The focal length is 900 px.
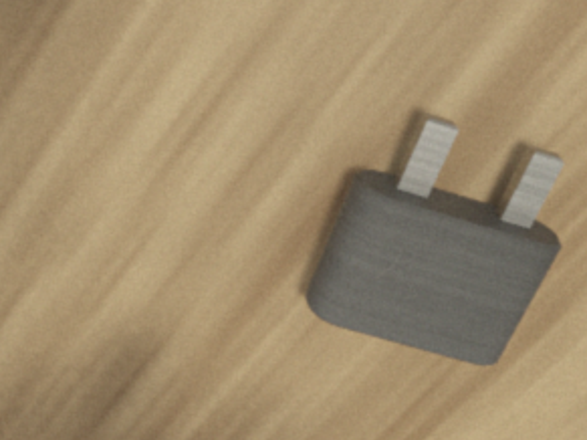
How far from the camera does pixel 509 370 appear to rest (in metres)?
0.209

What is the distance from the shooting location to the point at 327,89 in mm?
176

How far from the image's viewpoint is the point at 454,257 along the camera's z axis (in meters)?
0.177

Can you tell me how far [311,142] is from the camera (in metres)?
0.180

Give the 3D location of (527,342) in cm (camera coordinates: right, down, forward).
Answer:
(5.2, 2.7, 20.6)

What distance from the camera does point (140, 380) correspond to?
20.3 centimetres

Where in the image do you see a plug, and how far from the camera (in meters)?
[436, 255], 0.177 meters

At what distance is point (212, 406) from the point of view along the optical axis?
0.208m

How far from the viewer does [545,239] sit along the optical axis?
0.181 meters

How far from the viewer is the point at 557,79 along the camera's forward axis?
0.178 meters
